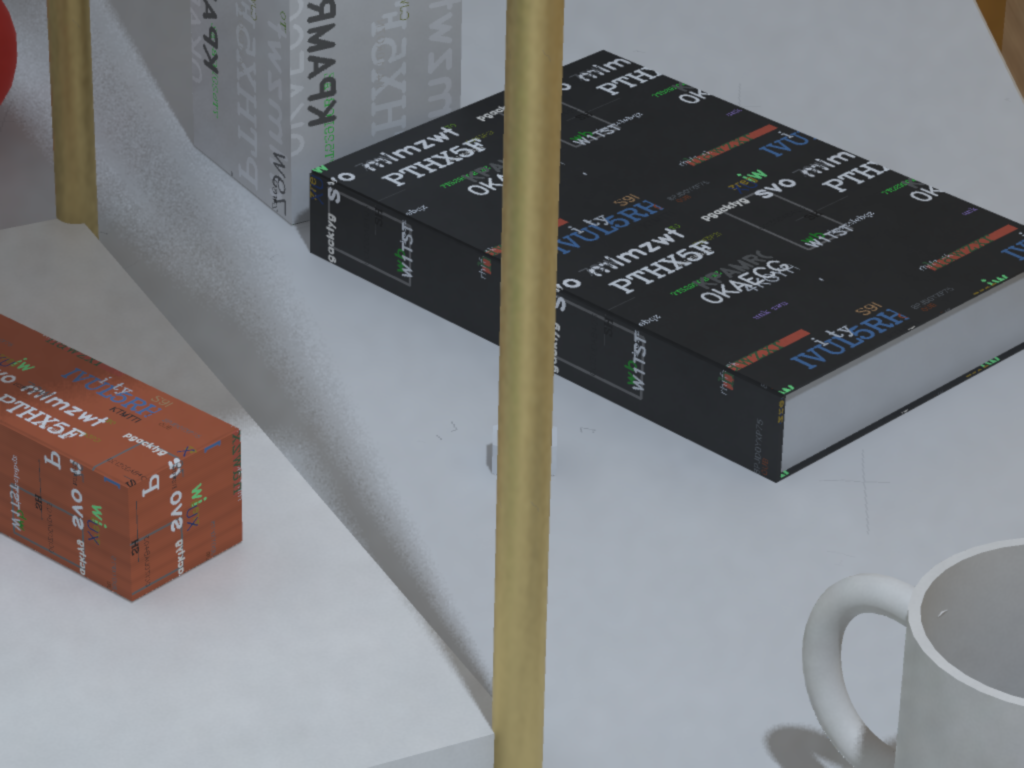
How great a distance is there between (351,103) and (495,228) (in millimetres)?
86

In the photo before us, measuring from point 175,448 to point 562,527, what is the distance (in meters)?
0.129

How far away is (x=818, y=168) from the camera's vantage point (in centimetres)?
123.9

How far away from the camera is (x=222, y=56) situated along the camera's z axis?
127.5cm

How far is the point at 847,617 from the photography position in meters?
0.945

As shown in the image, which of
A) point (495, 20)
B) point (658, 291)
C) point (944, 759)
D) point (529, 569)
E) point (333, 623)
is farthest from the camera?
point (495, 20)

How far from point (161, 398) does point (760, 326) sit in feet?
0.648

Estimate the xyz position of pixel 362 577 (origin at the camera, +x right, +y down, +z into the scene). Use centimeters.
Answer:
(-4.2, 5.4, 104.4)

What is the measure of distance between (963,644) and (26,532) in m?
0.274

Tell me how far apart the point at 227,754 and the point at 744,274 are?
283 millimetres

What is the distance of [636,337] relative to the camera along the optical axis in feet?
3.751

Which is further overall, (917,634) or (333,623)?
(333,623)

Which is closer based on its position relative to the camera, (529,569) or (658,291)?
(529,569)

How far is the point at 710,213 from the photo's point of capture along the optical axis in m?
1.209

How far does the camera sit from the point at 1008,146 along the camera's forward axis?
4.351 ft

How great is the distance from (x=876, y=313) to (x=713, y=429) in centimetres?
6.5

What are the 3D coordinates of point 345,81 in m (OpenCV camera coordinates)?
(-0.055, -0.101, 1.247)

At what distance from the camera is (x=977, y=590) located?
93.3cm

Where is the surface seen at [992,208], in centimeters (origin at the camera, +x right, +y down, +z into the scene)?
(16.5, -6.0, 128.3)

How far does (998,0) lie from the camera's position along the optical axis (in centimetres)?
304.3

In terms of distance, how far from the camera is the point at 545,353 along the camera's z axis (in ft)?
3.021

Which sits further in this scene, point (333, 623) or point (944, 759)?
point (333, 623)

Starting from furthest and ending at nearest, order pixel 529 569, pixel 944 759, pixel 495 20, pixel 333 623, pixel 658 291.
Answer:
pixel 495 20
pixel 658 291
pixel 333 623
pixel 529 569
pixel 944 759
